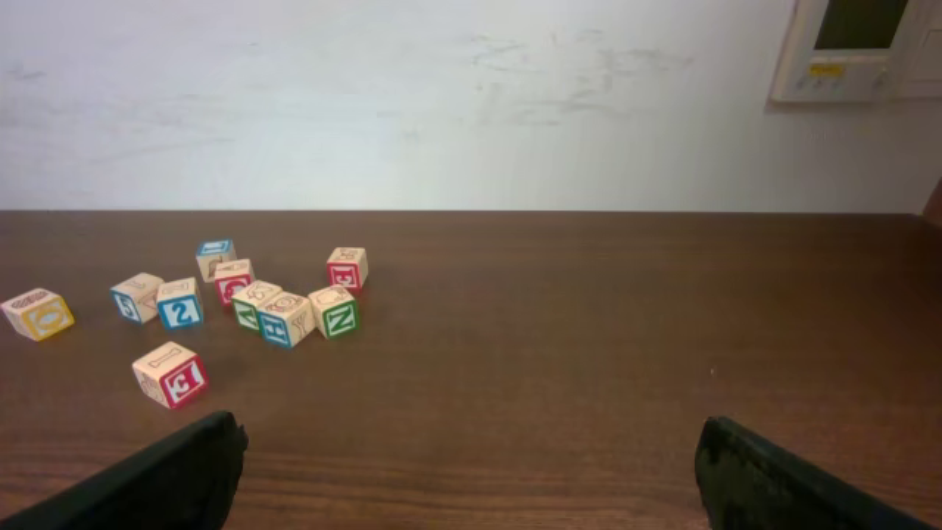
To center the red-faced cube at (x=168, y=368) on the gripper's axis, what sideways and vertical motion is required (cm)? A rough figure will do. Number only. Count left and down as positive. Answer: (+20, +13)
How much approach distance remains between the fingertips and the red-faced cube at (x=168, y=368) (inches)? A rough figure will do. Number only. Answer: 8
